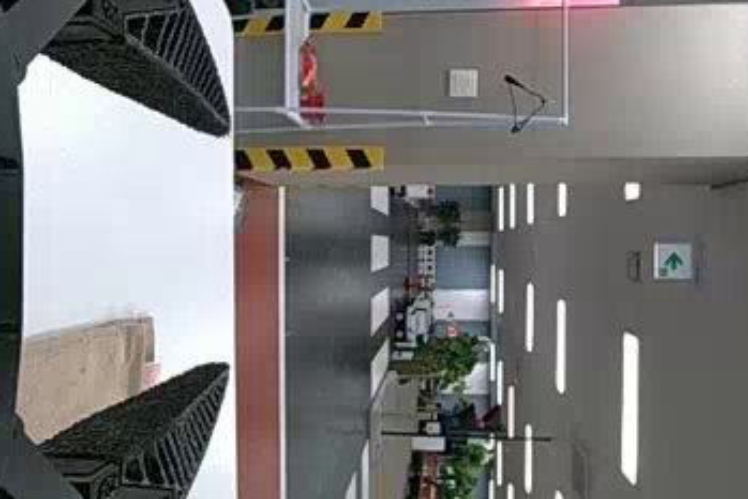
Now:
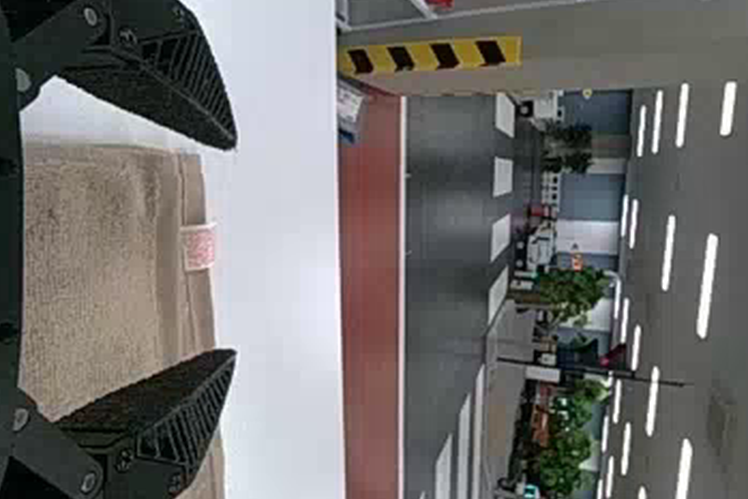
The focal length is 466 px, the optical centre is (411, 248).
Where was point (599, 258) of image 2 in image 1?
[472, 324]
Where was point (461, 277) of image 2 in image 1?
[342, 352]
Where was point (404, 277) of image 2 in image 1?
[284, 358]
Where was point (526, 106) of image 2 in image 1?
[399, 187]
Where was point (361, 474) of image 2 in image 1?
out of view
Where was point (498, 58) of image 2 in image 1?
[365, 164]
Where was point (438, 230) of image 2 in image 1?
[318, 308]
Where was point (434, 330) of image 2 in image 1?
[316, 410]
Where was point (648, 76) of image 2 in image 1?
[487, 178]
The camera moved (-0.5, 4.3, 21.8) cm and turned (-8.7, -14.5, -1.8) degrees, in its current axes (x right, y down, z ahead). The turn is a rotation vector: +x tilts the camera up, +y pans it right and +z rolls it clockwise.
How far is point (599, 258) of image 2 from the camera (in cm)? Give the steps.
Same point in image 1: (472, 324)
Lens distortion: small
Corrected for the turn = (472, 324) rotated by (8.7, 14.5, 1.8) degrees = (596, 259)
Disparity in x = 596 - 599 = -3 px, too small to triangulate
Depth: about 1161.4 cm
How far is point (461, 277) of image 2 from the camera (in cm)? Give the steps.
Same point in image 1: (342, 352)
Lens distortion: small
Corrected for the turn = (342, 352) rotated by (8.7, 14.5, 1.8) degrees = (459, 279)
Disparity in x = 459 - 461 = -2 px, too small to triangulate
Depth: about 484.8 cm
